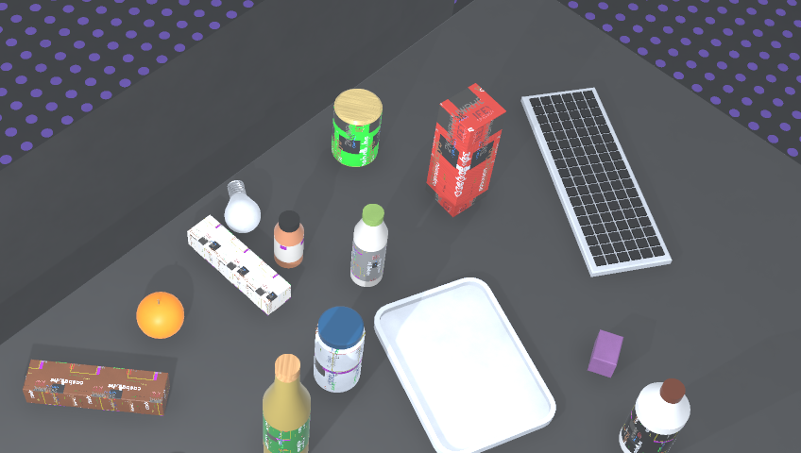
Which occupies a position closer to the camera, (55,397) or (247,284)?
(55,397)

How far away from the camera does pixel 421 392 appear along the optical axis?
1.681m

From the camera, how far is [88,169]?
180.1cm

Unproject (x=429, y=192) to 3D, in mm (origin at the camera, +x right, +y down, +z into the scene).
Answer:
(45, -52, 1887)

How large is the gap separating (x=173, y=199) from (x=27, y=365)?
18.47 inches

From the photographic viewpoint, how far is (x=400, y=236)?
1.837 m

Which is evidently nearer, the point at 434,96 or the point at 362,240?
the point at 362,240

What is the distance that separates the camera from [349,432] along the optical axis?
1.639 meters

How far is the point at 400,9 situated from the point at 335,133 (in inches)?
18.47

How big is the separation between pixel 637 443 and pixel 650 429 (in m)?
0.048

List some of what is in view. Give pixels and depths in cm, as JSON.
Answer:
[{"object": "keyboard", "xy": [595, 182], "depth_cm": 191.1}, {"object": "bottle", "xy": [288, 240], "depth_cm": 173.0}]

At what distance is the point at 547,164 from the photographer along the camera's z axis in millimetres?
1936

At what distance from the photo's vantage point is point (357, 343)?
1.582 metres

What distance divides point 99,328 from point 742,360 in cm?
92.6

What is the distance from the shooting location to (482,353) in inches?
67.93

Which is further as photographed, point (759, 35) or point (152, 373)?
point (759, 35)

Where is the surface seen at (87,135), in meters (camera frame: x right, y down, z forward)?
(-0.453, -0.132, 1.747)

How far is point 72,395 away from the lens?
1.599m
